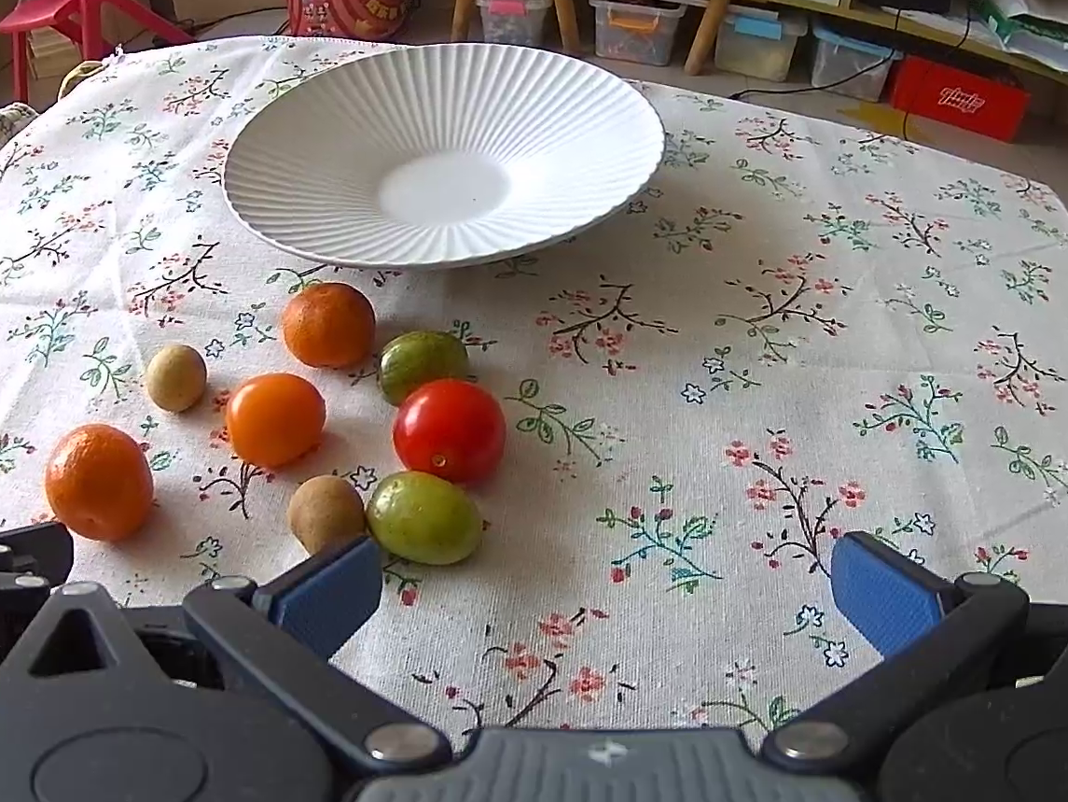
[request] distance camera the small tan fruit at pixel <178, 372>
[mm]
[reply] ~232 millimetres
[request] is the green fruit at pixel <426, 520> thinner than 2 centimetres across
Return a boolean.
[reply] False
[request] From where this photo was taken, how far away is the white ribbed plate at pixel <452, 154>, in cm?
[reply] ~36 centimetres
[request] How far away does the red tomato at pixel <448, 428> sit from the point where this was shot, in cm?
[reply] ~21 centimetres
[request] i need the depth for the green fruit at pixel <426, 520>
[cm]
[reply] ~20 centimetres
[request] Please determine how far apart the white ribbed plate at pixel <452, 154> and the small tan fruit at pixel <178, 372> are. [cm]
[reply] ~19 centimetres
